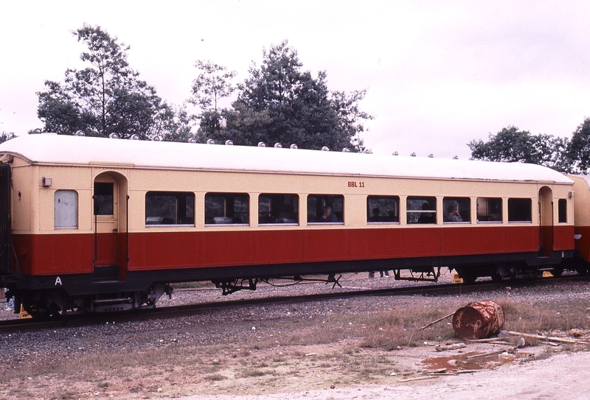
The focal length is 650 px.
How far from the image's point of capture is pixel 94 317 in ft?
40.8

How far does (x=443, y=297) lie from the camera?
15.6 meters

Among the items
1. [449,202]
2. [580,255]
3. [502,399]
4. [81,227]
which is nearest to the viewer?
[502,399]

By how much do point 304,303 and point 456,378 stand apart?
7246mm

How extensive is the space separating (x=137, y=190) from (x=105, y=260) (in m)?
1.41

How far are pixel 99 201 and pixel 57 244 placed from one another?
1.16 metres

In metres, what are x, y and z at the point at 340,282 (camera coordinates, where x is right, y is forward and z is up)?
(1.51, 21.77, -2.75)

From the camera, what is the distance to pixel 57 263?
37.3 ft

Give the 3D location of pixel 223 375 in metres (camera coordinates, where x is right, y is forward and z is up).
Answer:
(-0.83, 7.61, -2.04)

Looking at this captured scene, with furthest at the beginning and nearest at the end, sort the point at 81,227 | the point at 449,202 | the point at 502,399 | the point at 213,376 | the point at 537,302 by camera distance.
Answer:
the point at 449,202 > the point at 537,302 > the point at 81,227 > the point at 213,376 > the point at 502,399

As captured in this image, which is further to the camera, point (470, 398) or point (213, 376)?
point (213, 376)

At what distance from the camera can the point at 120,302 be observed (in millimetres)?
12469

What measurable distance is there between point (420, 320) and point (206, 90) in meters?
25.2

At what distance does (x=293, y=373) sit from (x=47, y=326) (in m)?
5.97

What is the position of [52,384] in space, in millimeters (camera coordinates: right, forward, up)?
(-2747, 7406, -2090)

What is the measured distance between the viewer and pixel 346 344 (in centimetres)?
952

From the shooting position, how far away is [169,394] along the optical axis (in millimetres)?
6777

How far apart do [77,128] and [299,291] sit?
15.6 metres

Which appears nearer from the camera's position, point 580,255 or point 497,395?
point 497,395

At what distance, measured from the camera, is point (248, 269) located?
13.6m

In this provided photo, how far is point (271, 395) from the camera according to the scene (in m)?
6.60

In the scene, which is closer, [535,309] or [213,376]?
[213,376]

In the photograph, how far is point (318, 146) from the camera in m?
34.6
